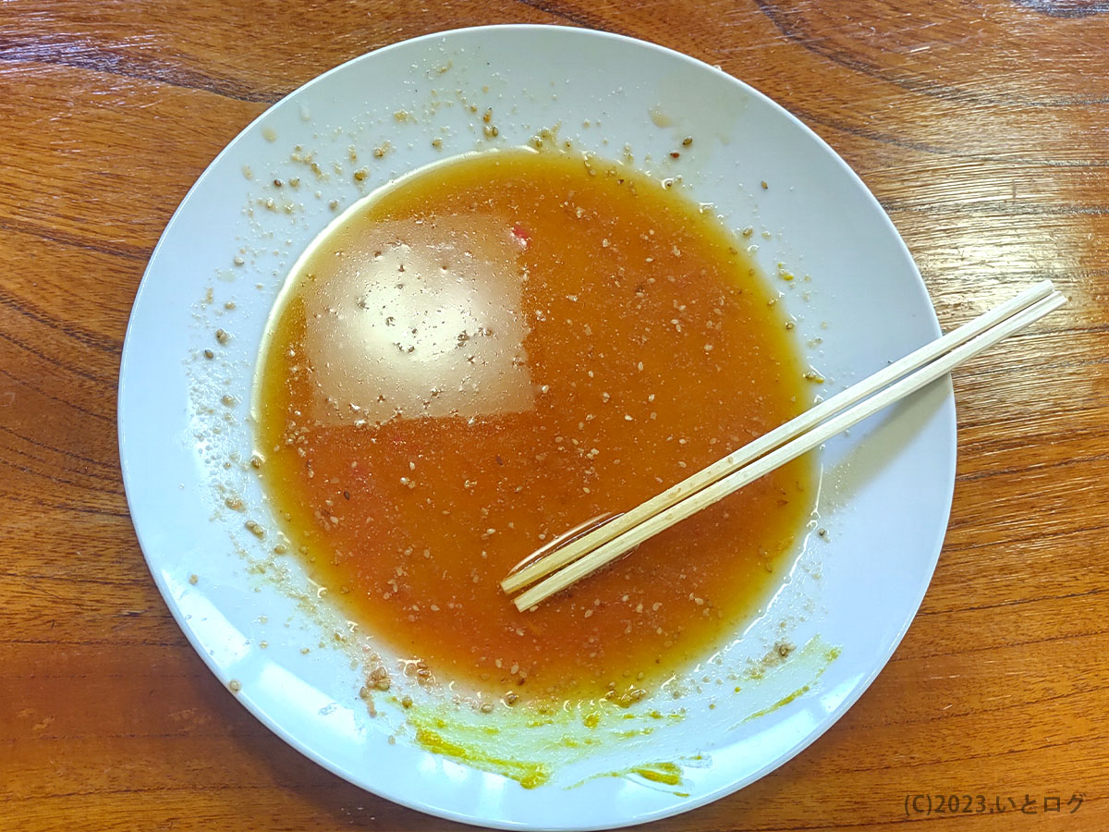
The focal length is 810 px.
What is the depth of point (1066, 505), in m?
0.258
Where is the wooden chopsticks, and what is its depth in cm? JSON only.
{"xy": [776, 445], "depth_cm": 25.3}
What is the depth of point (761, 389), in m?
0.266
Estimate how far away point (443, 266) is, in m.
0.268
